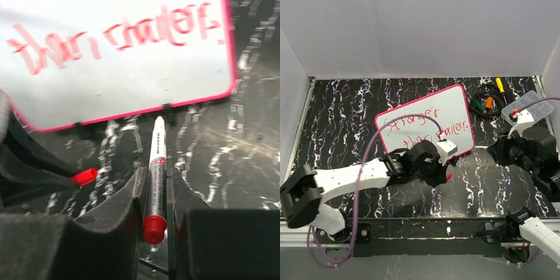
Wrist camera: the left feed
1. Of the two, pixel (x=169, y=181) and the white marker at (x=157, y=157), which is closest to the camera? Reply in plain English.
Pixel (x=169, y=181) is nearer the lens.
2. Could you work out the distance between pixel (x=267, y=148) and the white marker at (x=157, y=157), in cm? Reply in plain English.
Looks like 26.2 cm.
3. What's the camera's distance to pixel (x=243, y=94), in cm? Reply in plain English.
Its depth is about 37.0 cm.
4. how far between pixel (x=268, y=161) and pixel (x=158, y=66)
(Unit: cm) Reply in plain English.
The distance is about 20.6 cm.
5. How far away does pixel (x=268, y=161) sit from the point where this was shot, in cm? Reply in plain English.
The depth is 34.4 cm.
